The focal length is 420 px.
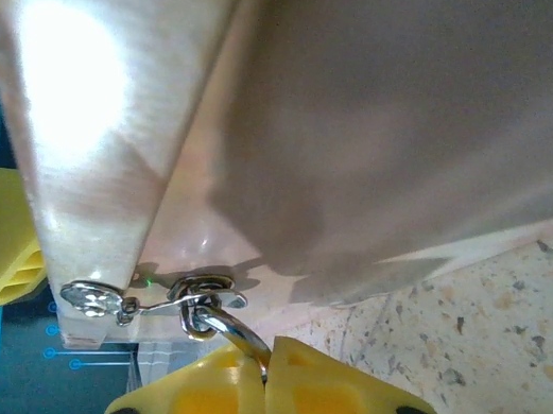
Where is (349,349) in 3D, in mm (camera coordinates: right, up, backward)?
(23, -45, -131)

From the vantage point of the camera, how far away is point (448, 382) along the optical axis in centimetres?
9.5

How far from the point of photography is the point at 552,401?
0.075 meters

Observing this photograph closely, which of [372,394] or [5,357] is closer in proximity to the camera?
[372,394]

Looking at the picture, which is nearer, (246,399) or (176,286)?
(246,399)

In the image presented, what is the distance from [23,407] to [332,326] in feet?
2.218

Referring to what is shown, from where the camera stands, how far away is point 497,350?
85 mm

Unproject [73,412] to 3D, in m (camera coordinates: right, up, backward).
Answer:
(-0.324, -0.329, -0.644)

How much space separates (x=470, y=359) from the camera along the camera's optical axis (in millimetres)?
91

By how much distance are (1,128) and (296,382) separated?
66.9 centimetres

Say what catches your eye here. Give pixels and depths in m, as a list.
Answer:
- clasp (93, 297): 0.090 m

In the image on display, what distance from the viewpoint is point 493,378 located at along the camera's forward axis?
0.085m

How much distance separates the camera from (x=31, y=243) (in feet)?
0.448

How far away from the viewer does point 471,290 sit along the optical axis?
0.093 m

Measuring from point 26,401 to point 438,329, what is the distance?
718mm

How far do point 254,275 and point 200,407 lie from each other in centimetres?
3.2

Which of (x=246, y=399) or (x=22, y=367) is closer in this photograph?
(x=246, y=399)

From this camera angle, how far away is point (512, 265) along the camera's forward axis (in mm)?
84
